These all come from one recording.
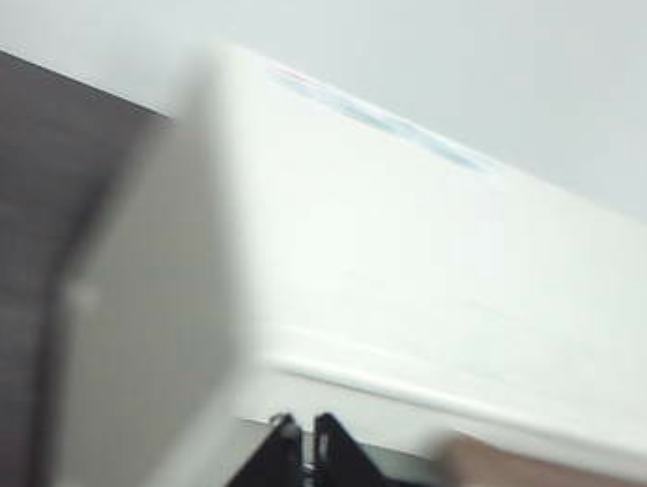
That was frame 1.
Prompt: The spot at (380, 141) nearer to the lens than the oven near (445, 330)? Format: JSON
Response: {"answer": false}

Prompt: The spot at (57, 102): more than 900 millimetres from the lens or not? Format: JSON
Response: {"answer": false}

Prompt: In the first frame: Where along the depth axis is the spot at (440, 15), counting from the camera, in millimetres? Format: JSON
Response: {"answer_mm": 699}

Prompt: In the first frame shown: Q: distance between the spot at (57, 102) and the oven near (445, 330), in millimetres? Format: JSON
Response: {"answer_mm": 465}

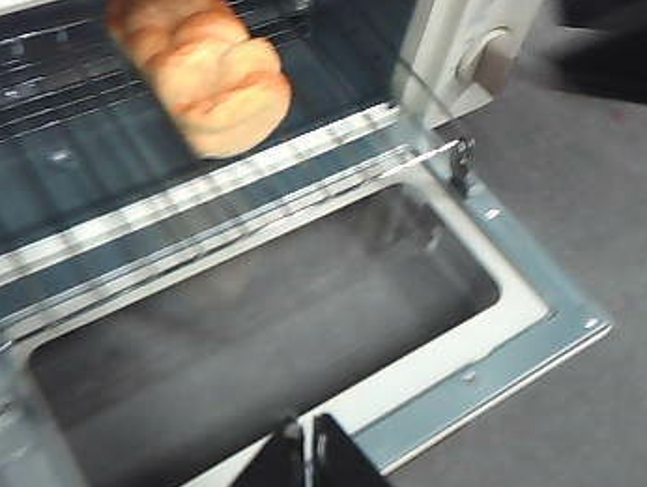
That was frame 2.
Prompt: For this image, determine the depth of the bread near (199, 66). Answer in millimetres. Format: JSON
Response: {"answer_mm": 380}

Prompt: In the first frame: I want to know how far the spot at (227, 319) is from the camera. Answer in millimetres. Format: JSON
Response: {"answer_mm": 275}

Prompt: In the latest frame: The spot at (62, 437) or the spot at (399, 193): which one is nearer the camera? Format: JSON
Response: {"answer": "spot at (62, 437)"}

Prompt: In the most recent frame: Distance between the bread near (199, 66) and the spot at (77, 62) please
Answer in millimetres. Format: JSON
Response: {"answer_mm": 124}

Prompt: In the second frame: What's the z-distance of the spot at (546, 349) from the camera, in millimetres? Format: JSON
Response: {"answer_mm": 415}

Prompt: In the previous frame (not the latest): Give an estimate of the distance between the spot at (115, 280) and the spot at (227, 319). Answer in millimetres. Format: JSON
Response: {"answer_mm": 157}

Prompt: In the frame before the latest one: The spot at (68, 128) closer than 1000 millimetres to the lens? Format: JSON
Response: {"answer": true}

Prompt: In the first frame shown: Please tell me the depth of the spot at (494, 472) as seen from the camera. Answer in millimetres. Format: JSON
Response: {"answer_mm": 287}

